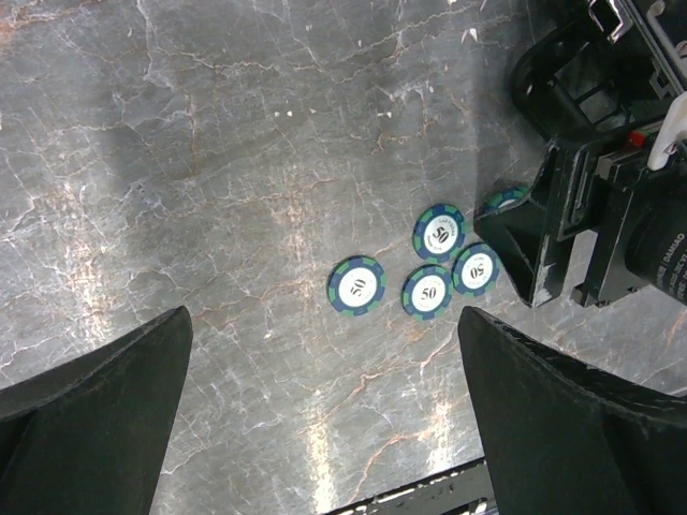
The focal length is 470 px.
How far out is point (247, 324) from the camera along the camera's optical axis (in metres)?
0.280

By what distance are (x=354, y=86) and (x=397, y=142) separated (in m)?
0.043

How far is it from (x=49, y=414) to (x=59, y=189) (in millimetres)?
185

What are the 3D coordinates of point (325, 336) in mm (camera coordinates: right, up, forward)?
(-12, -52, 304)

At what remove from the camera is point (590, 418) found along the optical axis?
7.5 centimetres

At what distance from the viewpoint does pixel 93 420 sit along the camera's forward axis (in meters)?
0.085

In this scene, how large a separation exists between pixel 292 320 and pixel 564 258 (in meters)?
0.159

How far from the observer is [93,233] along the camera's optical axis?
0.233 m

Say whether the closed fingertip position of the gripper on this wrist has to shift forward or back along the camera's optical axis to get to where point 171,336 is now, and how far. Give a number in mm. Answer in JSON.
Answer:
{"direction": "back", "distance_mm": 21}

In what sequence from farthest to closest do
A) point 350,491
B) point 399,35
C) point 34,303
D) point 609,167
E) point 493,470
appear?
point 350,491 > point 399,35 > point 34,303 > point 609,167 > point 493,470

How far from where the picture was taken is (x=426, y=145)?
0.957ft

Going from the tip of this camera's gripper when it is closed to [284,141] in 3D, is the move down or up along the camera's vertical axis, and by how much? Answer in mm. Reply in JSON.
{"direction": "up", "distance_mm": 84}

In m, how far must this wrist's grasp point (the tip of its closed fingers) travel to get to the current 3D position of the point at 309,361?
0.164

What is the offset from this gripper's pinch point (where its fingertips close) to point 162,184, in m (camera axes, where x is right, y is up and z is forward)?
(-0.088, 0.057, 0.089)

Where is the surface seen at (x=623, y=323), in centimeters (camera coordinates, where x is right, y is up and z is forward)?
(25.1, -5.9, 42.1)

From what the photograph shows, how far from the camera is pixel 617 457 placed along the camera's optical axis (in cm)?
6.8

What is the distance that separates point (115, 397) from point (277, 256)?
0.602 feet

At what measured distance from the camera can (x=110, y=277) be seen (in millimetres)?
242

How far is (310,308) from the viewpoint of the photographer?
0.964 ft

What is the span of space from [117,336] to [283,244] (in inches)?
4.16

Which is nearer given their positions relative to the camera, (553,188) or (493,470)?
(493,470)

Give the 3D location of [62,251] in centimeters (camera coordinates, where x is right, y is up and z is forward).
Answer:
(-14.2, 0.3, 22.9)

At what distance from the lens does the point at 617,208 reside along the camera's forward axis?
8.32 inches

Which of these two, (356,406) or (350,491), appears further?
(350,491)

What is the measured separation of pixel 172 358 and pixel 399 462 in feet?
0.941

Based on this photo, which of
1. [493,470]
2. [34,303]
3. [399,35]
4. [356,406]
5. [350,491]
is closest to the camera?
[493,470]
